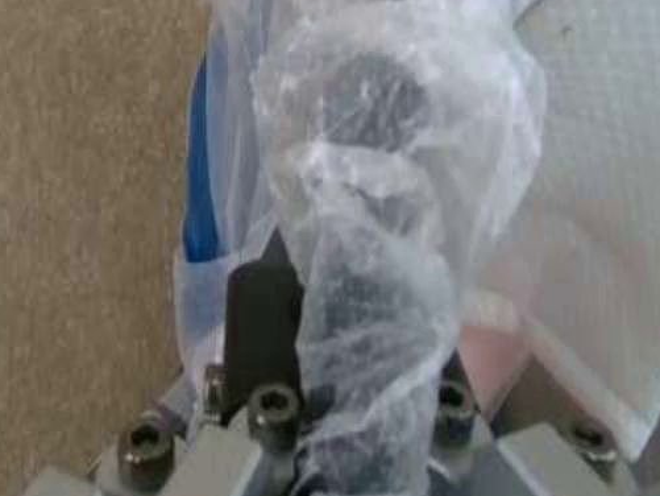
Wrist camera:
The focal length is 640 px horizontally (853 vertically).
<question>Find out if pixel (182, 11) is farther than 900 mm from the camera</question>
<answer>No</answer>
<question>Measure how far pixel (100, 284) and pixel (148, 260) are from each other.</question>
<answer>About 26 mm</answer>
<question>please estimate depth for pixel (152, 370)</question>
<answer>About 324 mm</answer>
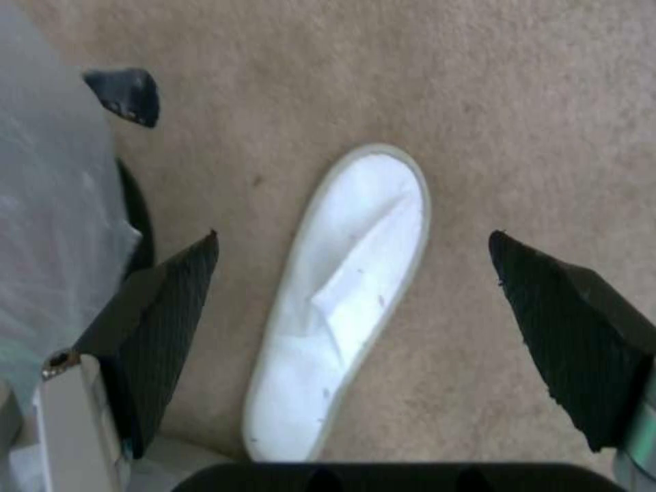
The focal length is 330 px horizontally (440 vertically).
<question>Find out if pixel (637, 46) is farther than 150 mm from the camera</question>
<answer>Yes</answer>
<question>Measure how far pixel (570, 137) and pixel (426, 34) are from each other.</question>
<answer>About 157 mm</answer>
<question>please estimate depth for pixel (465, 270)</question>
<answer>About 329 mm</answer>
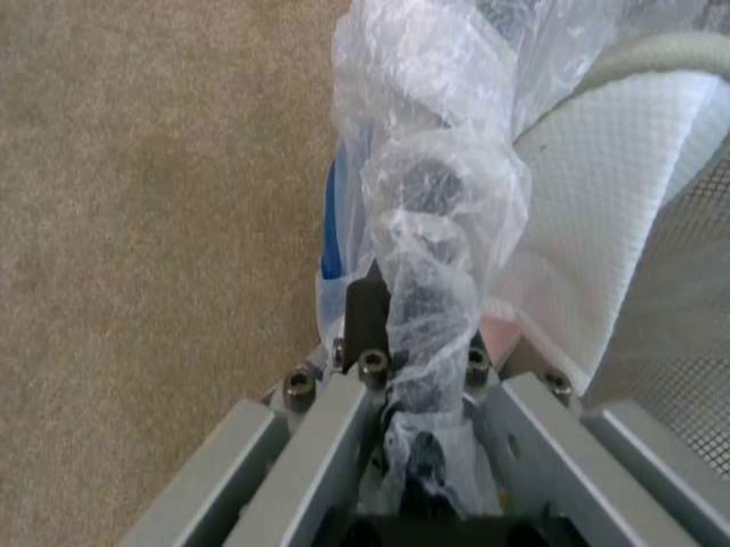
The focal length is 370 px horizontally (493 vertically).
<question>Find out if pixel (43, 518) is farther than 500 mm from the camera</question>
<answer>No</answer>
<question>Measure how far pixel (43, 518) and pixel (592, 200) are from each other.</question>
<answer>About 409 mm</answer>
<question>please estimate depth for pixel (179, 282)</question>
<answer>About 337 mm</answer>
